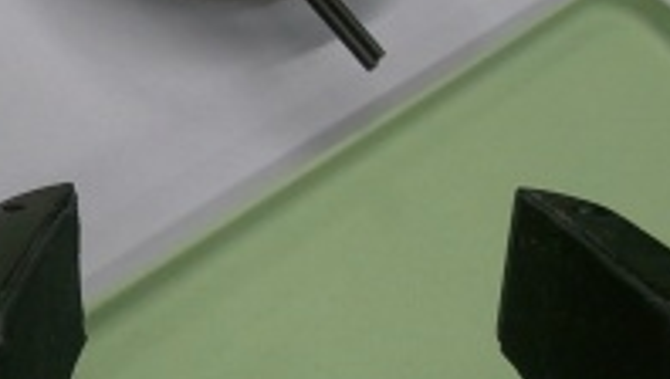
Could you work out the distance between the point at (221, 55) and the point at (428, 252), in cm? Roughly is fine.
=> About 10 centimetres.
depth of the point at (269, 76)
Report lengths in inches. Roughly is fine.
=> Its depth is about 11 inches.
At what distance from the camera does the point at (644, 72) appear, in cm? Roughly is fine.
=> The point at (644, 72) sits about 36 centimetres away.
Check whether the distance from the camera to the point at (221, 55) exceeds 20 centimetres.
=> yes
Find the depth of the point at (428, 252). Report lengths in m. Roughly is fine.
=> It's 0.26 metres away.
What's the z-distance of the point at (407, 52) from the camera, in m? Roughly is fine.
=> It's roughly 0.31 metres from the lens.
